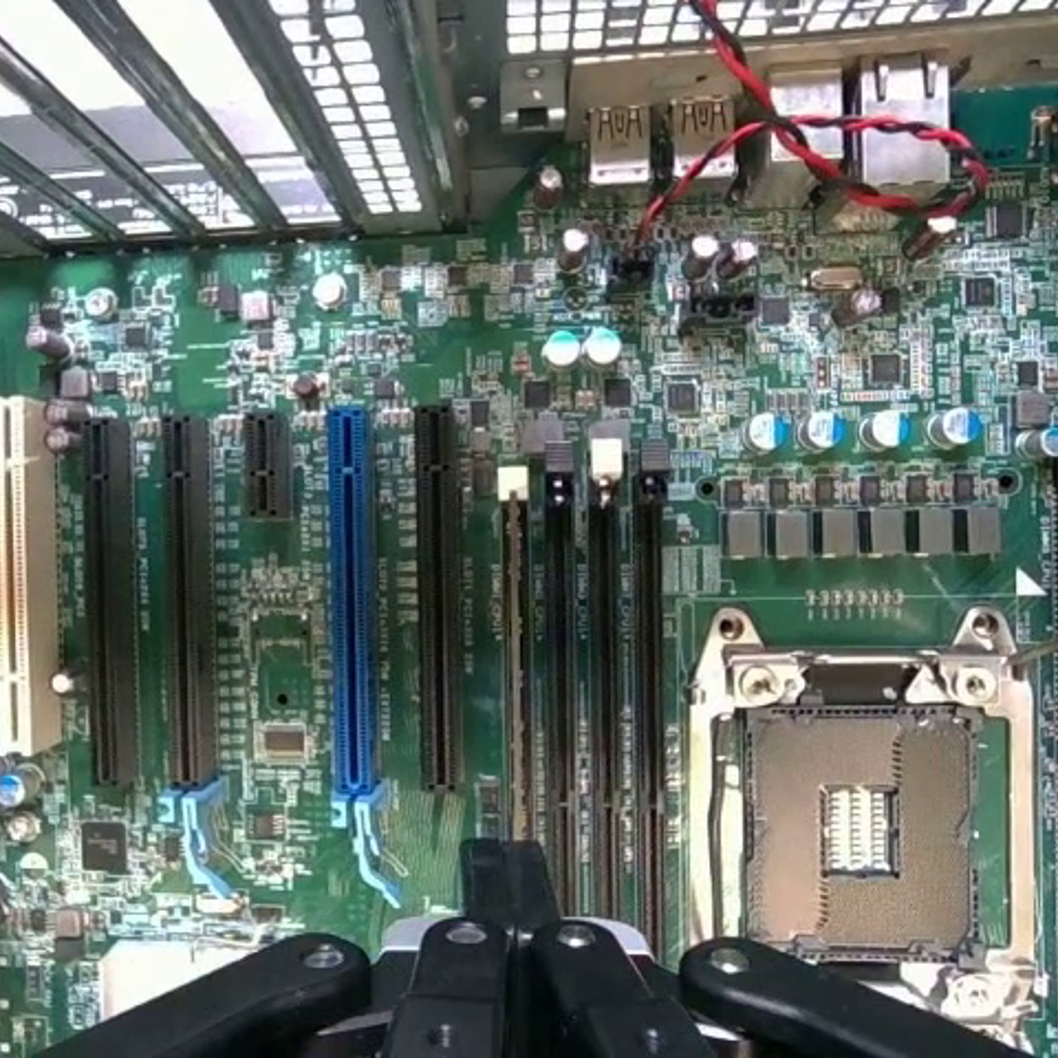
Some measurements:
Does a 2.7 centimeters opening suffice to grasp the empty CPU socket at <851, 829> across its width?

No

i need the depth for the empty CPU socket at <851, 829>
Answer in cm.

20.1 centimeters

